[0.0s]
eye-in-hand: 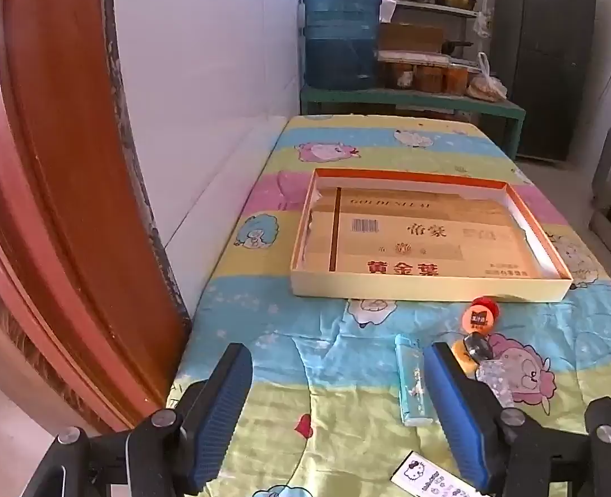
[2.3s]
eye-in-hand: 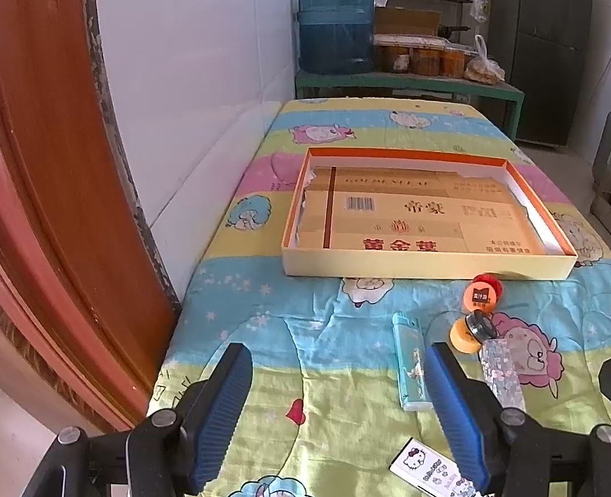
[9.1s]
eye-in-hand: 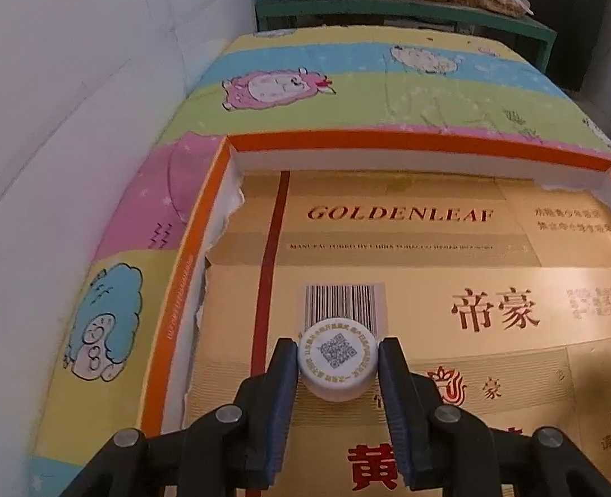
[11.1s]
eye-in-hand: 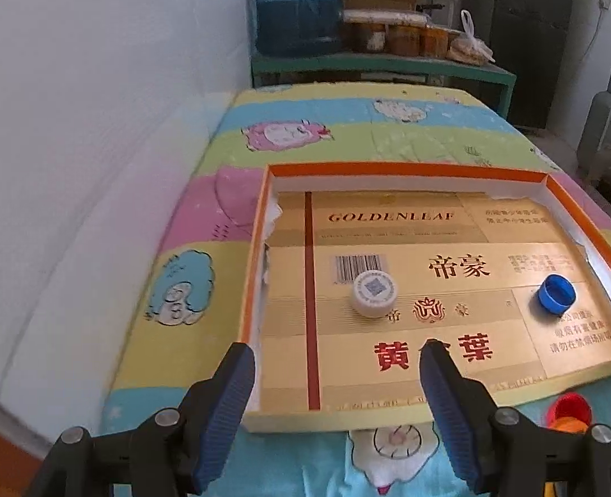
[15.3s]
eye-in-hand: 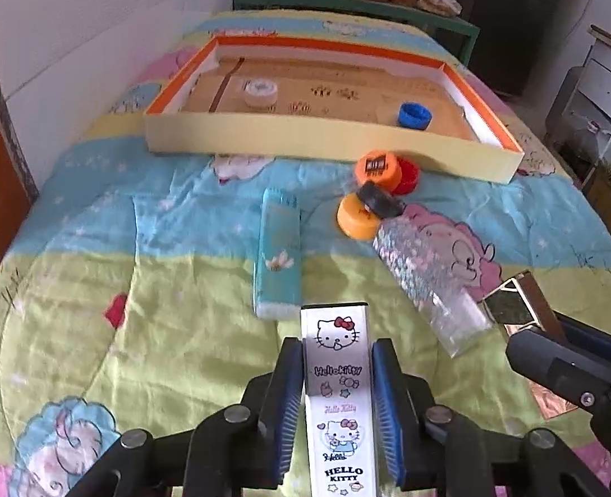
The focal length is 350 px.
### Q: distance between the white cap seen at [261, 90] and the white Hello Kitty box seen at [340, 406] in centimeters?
26.7

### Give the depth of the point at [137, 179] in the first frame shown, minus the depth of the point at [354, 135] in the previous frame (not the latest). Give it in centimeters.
-20.6

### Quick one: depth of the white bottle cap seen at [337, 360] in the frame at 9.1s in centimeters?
11.5

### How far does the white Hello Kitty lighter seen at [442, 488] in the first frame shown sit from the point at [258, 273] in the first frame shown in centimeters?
27.0

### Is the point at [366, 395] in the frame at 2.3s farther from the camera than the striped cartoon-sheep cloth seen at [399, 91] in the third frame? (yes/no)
no

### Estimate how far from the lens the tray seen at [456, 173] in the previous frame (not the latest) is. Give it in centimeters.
31.1

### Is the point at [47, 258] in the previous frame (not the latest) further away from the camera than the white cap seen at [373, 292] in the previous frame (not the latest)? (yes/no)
no

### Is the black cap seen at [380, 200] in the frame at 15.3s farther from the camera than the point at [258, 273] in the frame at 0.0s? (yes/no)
no

